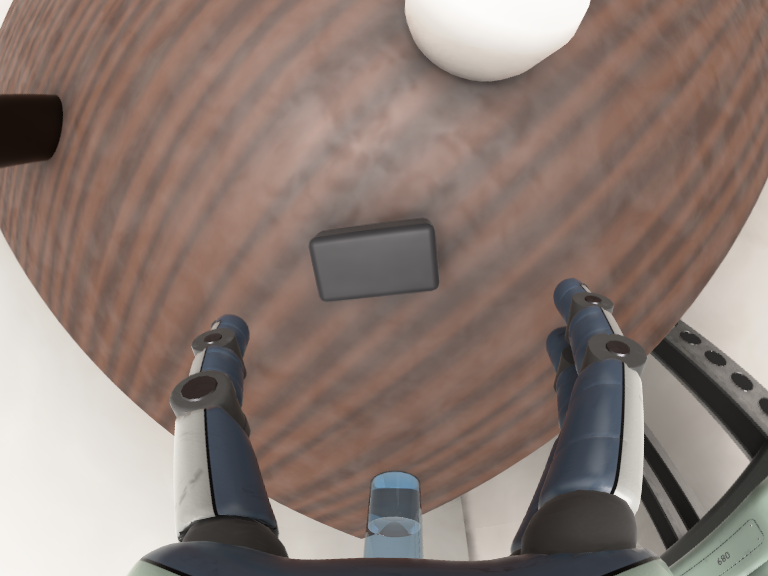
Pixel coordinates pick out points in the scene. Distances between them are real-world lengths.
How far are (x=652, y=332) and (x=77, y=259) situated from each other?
2.312 feet

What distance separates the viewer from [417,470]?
13.68 inches

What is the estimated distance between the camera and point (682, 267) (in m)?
0.236

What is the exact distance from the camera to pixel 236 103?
0.677 feet

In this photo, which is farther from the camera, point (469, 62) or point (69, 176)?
point (69, 176)

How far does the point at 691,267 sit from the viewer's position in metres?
0.235

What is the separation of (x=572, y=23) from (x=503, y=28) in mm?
41

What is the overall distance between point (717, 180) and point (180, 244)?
0.580 m

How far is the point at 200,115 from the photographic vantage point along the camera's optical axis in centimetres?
20.9

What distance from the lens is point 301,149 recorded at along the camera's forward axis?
221 mm

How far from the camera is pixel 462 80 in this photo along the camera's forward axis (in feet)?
0.643

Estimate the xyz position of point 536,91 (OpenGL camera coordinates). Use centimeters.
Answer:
(12.0, 15.5, -19.4)

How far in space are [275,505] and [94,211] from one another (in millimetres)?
775

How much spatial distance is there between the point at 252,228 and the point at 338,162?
91mm

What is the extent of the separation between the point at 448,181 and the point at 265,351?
22.8 centimetres

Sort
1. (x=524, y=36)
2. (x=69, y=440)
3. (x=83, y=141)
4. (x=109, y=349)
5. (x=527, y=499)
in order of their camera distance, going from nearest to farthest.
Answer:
(x=524, y=36) < (x=83, y=141) < (x=109, y=349) < (x=69, y=440) < (x=527, y=499)

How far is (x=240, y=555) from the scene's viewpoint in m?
0.029

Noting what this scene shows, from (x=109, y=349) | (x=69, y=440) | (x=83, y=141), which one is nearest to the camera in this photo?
(x=83, y=141)

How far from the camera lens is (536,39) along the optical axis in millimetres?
113

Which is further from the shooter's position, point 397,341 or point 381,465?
point 381,465

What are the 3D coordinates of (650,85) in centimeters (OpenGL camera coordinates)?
(25.0, 19.0, -17.4)

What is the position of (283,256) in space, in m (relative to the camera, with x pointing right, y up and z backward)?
(-0.084, 0.026, -0.253)

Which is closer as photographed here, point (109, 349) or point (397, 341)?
point (397, 341)
